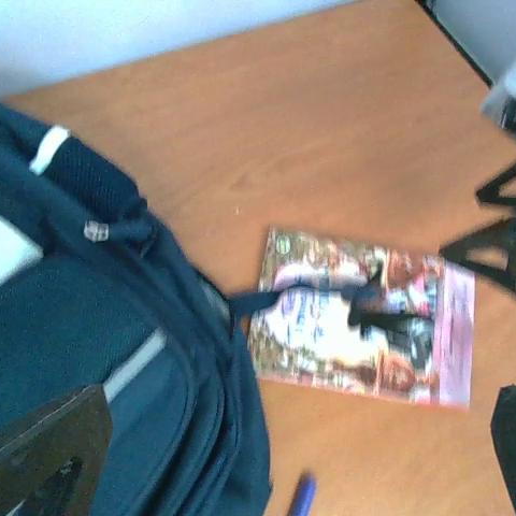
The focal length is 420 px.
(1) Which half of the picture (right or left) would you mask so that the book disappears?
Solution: right
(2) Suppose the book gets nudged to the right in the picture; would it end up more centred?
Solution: no
